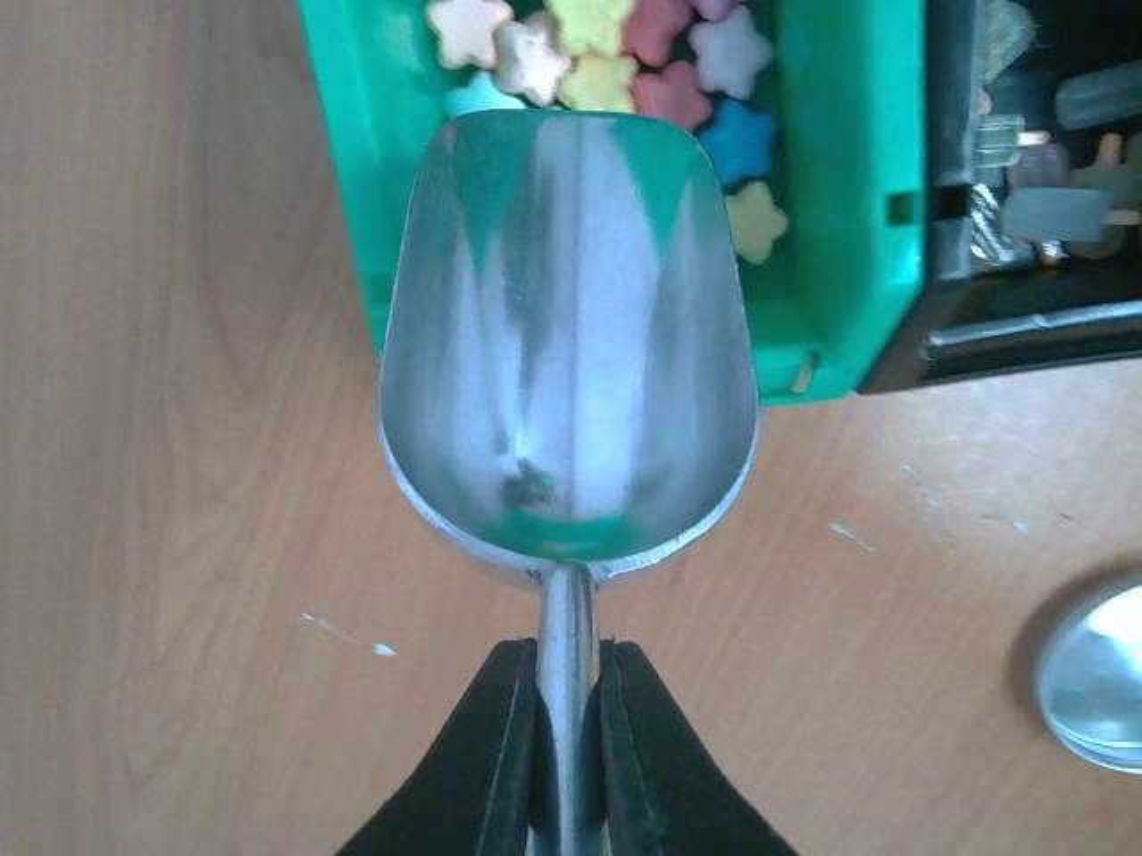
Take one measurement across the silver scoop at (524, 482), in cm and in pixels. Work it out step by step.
Real span ≈ 4.9 cm
Opposite edges: (398, 482), (743, 482)
Span in the image = 743 - 398 = 345 px
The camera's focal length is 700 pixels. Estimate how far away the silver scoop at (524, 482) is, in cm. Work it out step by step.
Distance from the camera = focal length × real span / span in the image = 700 × 4.9 / 345 = 9.9 cm
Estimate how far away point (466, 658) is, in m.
0.28
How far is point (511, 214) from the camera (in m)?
0.12
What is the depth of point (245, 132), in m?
0.22
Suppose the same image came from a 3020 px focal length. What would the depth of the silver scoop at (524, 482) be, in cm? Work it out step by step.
Distance from the camera = focal length × real span / span in the image = 3020 × 4.9 / 345 = 42.9 cm
